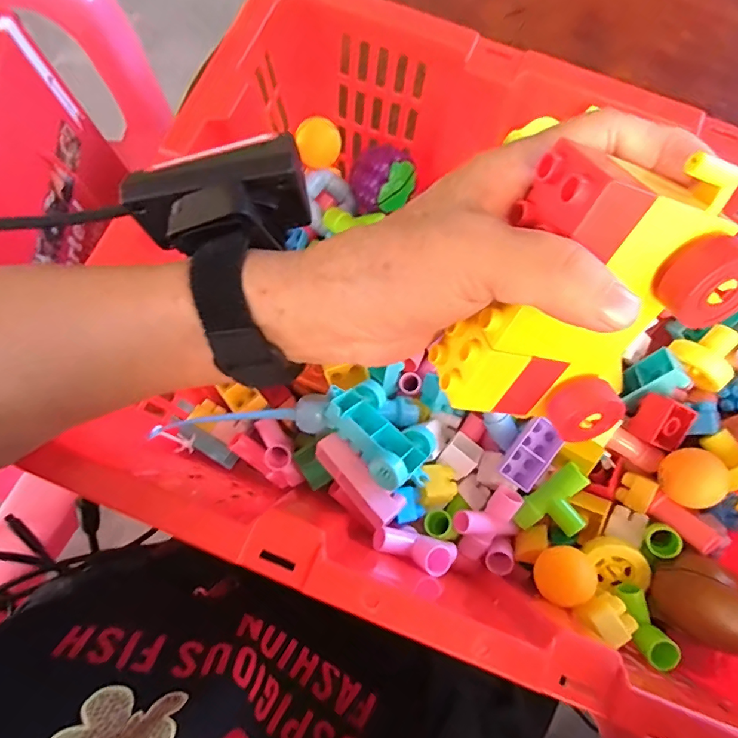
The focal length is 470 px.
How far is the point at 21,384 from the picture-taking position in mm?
187

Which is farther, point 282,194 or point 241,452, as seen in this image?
point 241,452

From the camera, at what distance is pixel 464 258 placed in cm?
14.5

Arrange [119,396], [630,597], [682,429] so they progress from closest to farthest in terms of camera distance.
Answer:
[119,396], [630,597], [682,429]

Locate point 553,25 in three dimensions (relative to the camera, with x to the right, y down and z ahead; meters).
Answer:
(0.200, -0.370, 0.539)

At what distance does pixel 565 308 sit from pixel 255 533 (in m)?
0.173

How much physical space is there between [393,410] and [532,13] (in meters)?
0.491

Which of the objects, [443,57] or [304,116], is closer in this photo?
[443,57]

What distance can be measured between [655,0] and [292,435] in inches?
23.98

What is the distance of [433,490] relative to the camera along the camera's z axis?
0.318 metres

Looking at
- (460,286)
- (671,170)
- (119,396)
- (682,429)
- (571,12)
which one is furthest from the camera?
(571,12)

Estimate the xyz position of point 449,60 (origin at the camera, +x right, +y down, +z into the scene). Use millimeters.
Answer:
(52, -201, 324)

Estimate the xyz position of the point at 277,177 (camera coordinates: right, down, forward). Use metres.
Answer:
(-0.035, -0.073, 0.188)

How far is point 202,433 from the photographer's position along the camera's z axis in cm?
36.6

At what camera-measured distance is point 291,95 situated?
0.374 meters

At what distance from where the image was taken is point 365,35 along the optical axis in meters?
0.335

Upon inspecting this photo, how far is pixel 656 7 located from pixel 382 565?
64.7 centimetres

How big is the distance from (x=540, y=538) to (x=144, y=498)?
25.1 centimetres

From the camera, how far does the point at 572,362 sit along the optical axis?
18.8cm

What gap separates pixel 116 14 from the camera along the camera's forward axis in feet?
1.749

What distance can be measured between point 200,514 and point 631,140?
23.7 cm

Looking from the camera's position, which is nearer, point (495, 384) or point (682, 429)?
point (495, 384)

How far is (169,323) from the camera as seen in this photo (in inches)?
7.13
